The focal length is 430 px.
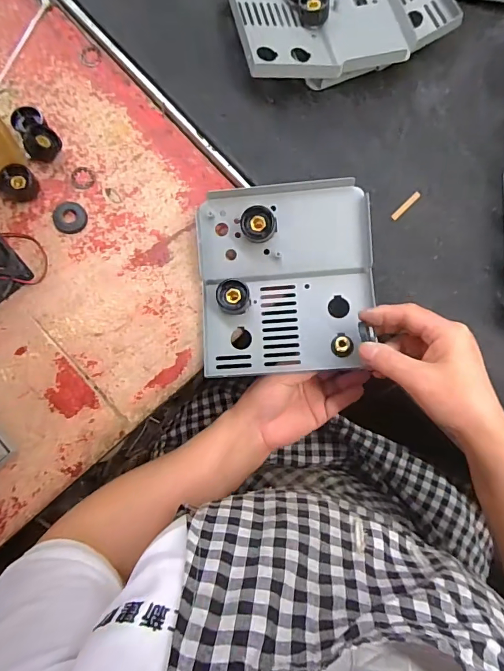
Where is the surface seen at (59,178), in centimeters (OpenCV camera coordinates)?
(-19.1, -15.5, 42.1)

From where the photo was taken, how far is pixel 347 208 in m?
0.391

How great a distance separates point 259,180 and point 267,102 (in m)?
0.093

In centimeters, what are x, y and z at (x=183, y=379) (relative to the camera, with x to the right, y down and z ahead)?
(-6.4, 4.1, 39.9)

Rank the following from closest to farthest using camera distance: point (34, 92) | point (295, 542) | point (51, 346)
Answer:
point (295, 542) < point (51, 346) < point (34, 92)

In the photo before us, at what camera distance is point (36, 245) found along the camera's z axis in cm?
40.8

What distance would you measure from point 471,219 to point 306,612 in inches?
14.73

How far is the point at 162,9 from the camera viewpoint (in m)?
0.455

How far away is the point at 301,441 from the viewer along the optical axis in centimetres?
49.1

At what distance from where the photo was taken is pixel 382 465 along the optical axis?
50.3cm

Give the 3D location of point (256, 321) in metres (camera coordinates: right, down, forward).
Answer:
(0.005, -0.013, 0.402)

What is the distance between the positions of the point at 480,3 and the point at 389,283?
13.92 inches

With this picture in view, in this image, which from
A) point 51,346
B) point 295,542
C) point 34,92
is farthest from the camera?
point 34,92

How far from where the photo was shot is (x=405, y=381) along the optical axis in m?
0.311

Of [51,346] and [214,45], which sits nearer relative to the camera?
[51,346]

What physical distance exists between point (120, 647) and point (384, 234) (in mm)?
375

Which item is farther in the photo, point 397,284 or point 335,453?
point 335,453

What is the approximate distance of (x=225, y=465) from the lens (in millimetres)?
383

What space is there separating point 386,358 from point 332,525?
12.6 centimetres

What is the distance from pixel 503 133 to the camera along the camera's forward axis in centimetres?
44.2

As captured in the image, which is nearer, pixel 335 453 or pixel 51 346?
pixel 51 346

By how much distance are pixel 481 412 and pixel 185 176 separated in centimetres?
34.1

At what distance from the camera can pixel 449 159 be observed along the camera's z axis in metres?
0.431
